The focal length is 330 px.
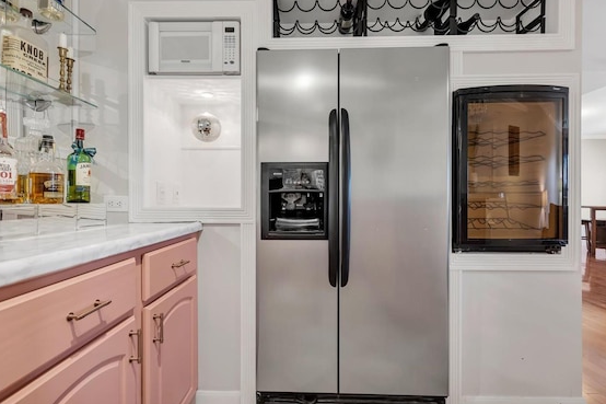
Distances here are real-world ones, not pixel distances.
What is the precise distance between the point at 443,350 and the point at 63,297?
1663mm

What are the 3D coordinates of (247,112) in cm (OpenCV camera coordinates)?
(-30, -48, 179)

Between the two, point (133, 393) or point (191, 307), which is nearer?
point (133, 393)

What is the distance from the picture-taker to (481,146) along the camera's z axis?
69.7 inches

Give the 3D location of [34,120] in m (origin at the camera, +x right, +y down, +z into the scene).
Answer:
(-1.22, -0.37, 1.50)

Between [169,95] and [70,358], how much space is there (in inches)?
62.9

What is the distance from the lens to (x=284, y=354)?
172cm

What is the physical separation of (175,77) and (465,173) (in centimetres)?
163

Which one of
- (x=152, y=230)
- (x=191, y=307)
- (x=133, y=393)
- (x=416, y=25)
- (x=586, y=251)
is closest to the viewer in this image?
(x=133, y=393)

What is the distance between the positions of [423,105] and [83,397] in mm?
1762

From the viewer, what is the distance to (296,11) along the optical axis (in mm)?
2054

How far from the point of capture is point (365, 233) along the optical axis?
1699mm

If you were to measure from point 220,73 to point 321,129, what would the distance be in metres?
0.64

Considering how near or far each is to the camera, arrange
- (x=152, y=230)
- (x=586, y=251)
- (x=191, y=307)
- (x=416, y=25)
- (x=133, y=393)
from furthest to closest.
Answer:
(x=586, y=251), (x=416, y=25), (x=191, y=307), (x=152, y=230), (x=133, y=393)

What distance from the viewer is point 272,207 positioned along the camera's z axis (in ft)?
5.72

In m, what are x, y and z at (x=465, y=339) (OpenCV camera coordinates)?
(0.86, 0.73, 1.76)

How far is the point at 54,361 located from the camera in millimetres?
785

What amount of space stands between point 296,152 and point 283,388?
1.22m

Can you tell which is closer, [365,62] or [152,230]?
[152,230]

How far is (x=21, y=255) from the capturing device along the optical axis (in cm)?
75

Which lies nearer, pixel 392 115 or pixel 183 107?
pixel 392 115

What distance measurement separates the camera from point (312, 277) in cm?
170

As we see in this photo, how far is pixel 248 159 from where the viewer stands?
1.79m
